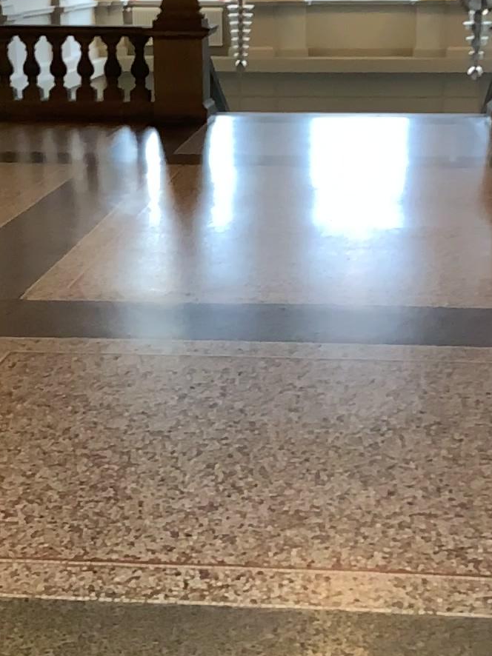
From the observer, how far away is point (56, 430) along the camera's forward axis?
3919mm

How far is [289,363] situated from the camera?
14.8 ft

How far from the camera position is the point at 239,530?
325cm

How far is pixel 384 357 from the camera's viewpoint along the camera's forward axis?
4.55 meters

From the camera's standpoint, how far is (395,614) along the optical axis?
283 cm

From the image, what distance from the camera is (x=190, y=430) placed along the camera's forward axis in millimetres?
3923

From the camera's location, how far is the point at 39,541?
3.20 m
